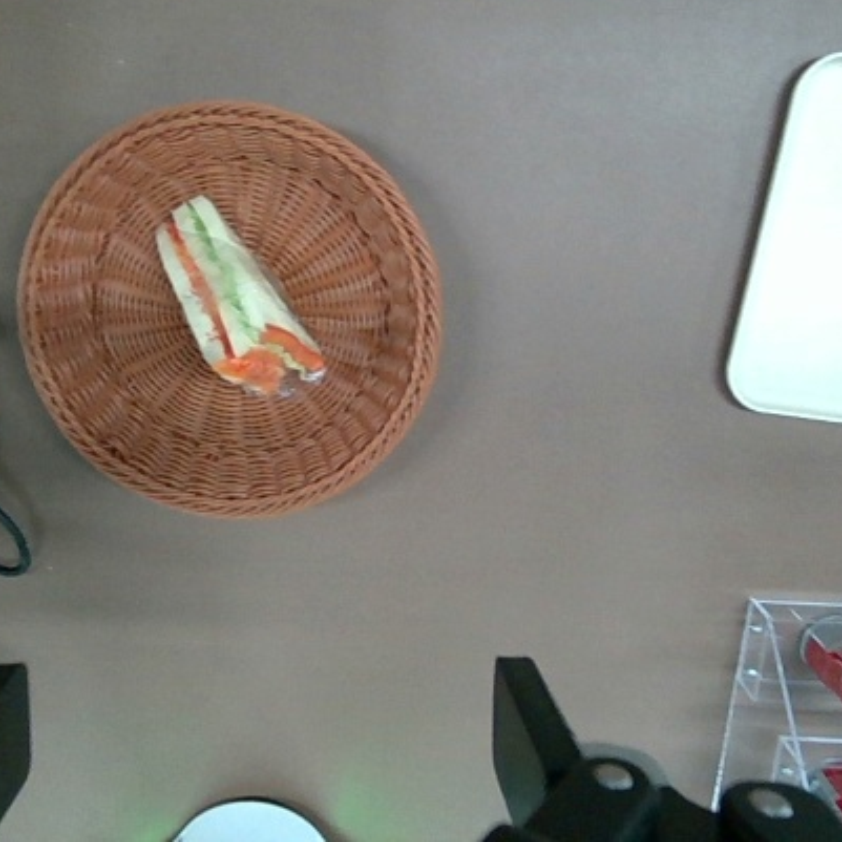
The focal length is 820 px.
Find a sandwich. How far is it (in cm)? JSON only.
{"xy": [234, 301], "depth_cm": 50.4}
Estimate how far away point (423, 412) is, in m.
0.630
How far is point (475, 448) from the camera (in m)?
0.635
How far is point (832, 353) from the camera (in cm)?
61.7
